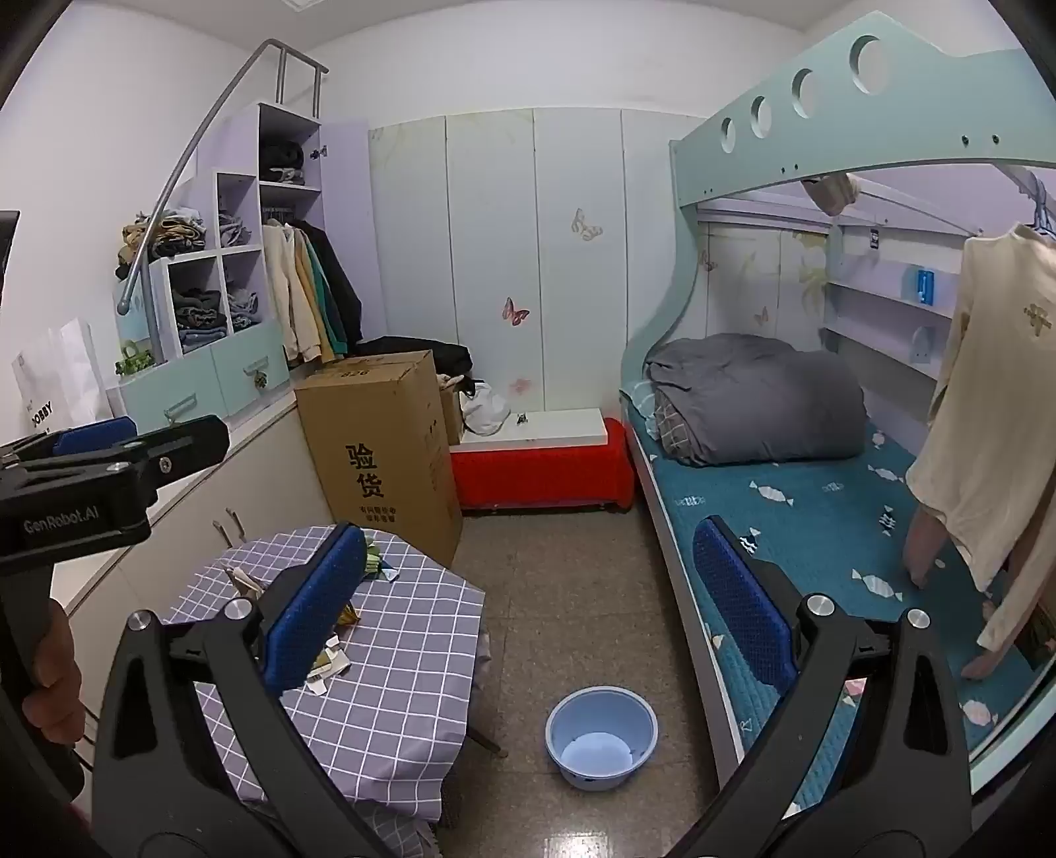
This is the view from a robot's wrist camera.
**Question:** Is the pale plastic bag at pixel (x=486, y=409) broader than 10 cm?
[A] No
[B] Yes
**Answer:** B

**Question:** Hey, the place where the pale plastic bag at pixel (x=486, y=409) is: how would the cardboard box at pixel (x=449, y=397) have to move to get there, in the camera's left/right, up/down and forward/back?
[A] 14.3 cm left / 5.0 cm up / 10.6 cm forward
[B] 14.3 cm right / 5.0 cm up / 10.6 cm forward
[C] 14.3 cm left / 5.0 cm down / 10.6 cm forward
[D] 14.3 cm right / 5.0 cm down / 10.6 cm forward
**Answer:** D

